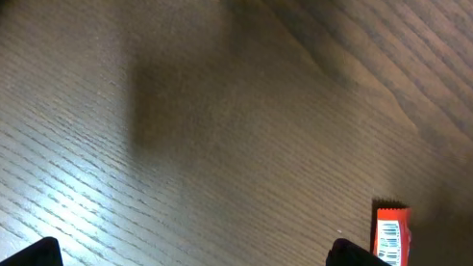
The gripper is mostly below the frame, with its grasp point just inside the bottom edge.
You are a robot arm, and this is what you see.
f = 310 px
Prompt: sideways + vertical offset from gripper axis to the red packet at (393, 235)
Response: Right 5.6 inches, then down 3.1 inches

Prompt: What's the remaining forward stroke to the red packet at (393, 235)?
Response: Around 3.8 inches

